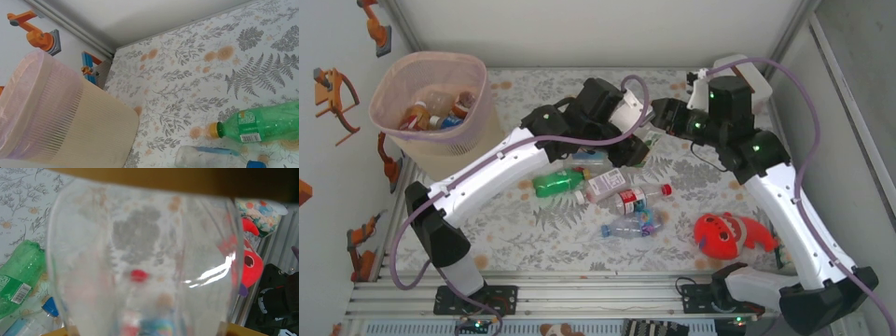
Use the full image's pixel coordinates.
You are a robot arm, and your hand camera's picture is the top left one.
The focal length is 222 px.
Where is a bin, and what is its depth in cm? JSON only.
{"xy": [56, 119], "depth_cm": 44.7}
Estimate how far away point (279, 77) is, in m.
0.419
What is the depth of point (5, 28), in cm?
68.6
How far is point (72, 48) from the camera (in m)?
0.844
